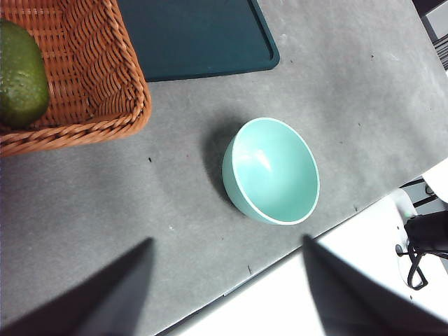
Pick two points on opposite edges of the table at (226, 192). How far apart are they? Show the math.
Real size ~ 24.2 cm
Endpoints: (159, 83), (270, 264)
Size in the image = sqrt((270 - 159)**2 + (264 - 83)**2) = 212 px
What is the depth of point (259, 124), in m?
0.353
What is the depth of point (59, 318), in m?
0.072
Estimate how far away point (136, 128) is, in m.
0.260
